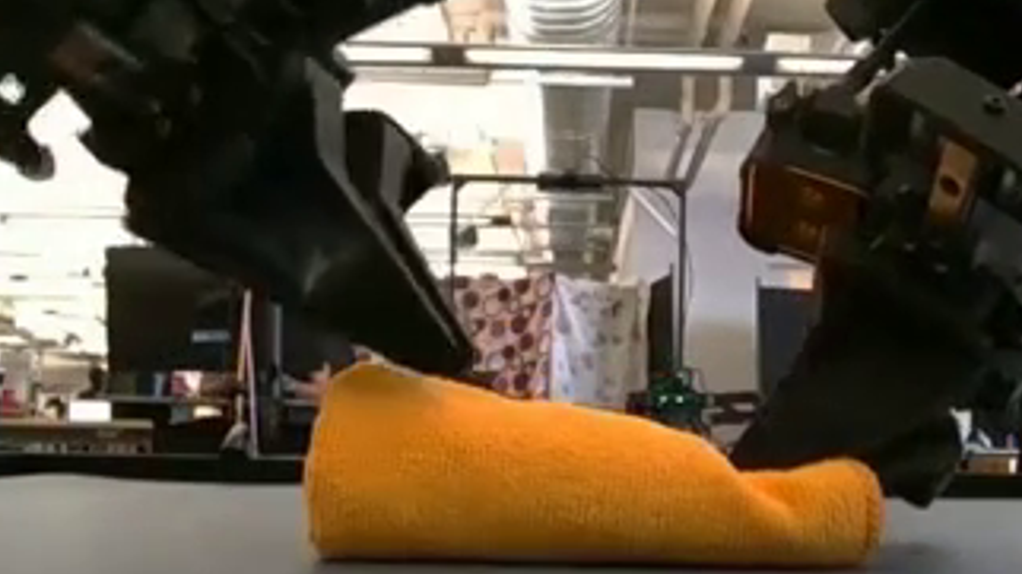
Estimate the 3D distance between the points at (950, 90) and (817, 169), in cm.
8.2
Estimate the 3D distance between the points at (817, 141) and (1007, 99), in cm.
8.9
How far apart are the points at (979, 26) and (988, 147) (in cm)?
11.5
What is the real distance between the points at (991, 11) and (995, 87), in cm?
10.0
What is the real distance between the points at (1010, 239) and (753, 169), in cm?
8.5
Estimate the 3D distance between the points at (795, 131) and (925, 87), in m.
0.083
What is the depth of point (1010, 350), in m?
0.315
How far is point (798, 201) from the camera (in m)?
0.347
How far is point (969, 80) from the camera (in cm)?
25.0
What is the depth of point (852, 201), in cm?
33.5
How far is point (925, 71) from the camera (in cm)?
25.2
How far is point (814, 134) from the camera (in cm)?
32.8
